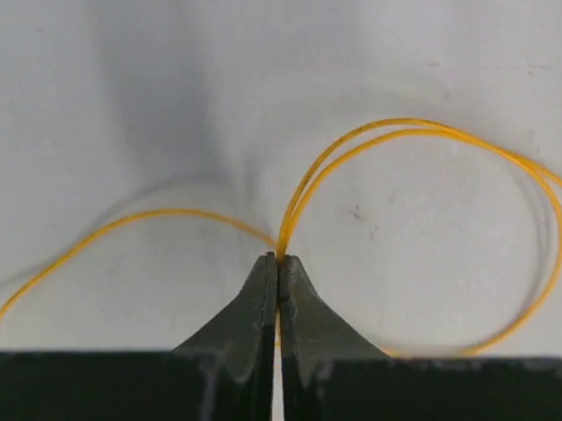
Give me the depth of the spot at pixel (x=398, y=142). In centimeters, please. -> 16.0 centimeters
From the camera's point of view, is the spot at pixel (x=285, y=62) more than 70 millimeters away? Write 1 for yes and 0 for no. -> 1
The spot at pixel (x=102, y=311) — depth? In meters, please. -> 0.175 meters
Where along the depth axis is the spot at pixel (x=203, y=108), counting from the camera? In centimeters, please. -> 15.5 centimeters
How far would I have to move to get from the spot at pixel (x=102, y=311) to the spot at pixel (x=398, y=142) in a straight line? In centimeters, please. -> 11.9 centimeters
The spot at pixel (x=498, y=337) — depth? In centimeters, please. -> 18.1 centimeters
